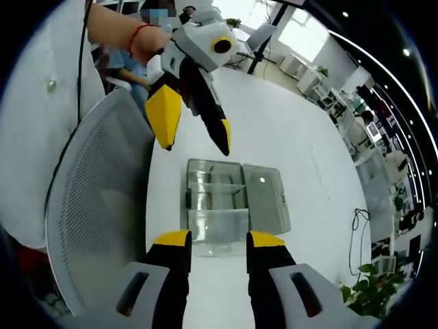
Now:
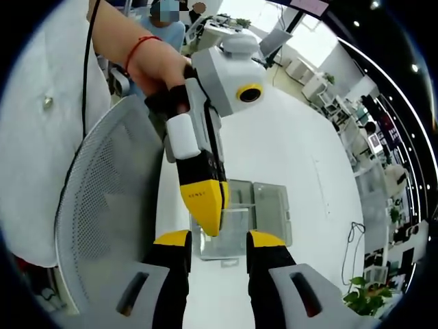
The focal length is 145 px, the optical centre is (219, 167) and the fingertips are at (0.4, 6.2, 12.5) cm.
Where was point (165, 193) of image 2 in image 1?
[155, 184]
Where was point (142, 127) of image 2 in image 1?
[132, 115]
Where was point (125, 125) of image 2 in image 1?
[117, 113]
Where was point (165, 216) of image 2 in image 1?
[155, 208]
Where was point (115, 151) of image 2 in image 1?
[107, 137]
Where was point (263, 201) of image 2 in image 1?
[254, 183]
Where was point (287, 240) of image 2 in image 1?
[284, 225]
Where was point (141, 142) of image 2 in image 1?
[131, 131]
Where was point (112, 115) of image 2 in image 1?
[105, 103]
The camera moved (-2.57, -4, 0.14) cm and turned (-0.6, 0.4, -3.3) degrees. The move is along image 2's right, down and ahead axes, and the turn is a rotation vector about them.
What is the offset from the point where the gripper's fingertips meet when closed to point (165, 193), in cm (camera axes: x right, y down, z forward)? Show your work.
In image 1: (155, 184)
Lens distortion: too large to triangulate
Depth ≈ 28.2 cm
Right of the camera ≈ -11.2 cm
Down from the camera ≈ 5.3 cm
Offset = (right, down, depth) − fingertips = (-11.2, 5.3, 28.2) − (0.4, 6.2, 12.5) = (-11.6, -0.9, 15.7) cm
Between the fingers? no
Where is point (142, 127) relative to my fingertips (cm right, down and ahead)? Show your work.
In image 1: (132, 115)
Lens distortion: too large to triangulate
Depth ≈ 24.2 cm
Right of the camera ≈ -14.9 cm
Down from the camera ≈ -7.6 cm
Offset = (right, down, depth) − fingertips = (-14.9, -7.6, 24.2) − (0.4, 6.2, 12.5) = (-15.3, -13.8, 11.7) cm
Between the fingers? no
